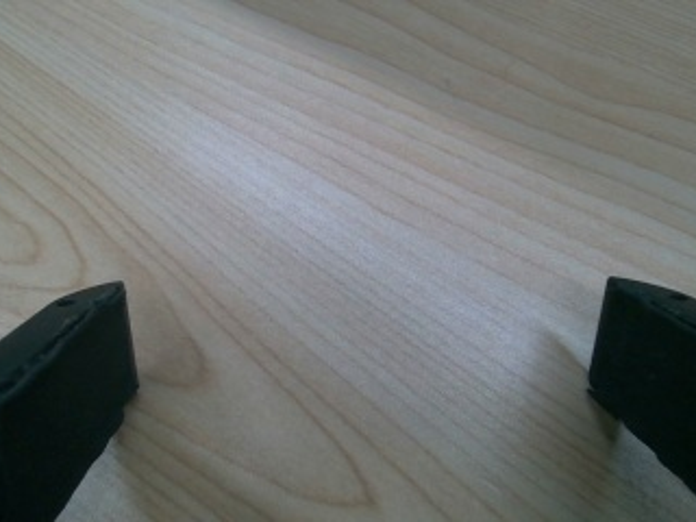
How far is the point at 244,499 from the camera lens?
0.088 m

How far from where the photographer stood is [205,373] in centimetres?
9.8

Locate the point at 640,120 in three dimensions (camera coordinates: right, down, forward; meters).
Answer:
(0.082, -0.039, 0.136)

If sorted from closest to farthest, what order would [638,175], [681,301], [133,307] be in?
1. [681,301]
2. [133,307]
3. [638,175]

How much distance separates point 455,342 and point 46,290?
0.093 meters

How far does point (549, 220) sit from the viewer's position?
0.392 ft

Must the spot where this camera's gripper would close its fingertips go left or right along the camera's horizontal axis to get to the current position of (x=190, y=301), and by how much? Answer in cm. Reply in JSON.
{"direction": "left", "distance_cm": 3.8}

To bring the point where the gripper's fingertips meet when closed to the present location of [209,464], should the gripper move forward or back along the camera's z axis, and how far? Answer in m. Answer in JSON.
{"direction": "back", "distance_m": 0.022}

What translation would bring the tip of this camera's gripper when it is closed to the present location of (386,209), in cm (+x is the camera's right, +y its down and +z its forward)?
(0.7, -1.9, 0.6)

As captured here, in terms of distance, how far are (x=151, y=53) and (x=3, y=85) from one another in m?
0.043

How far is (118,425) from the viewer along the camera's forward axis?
0.084 m

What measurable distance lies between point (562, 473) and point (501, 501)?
0.014 m

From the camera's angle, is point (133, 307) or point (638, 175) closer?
point (133, 307)

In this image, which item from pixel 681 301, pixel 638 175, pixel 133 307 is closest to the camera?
pixel 681 301

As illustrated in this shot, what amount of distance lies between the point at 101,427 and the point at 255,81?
0.101 m

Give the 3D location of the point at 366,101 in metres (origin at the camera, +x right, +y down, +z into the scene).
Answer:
(0.005, -0.045, 0.134)

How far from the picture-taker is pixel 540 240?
0.117 m

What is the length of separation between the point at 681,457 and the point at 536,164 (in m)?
0.078

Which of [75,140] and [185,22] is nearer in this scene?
[75,140]

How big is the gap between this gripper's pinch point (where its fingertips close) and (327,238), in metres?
0.014

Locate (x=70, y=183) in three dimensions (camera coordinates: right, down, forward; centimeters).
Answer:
(-7.1, -2.0, 11.7)

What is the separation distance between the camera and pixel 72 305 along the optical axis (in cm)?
7.1

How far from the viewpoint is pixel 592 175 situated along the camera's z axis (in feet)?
0.415

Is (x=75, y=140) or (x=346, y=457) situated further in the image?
(x=75, y=140)

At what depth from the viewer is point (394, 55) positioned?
0.143 m

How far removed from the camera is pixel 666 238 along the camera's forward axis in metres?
0.119

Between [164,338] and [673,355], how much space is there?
0.092 meters
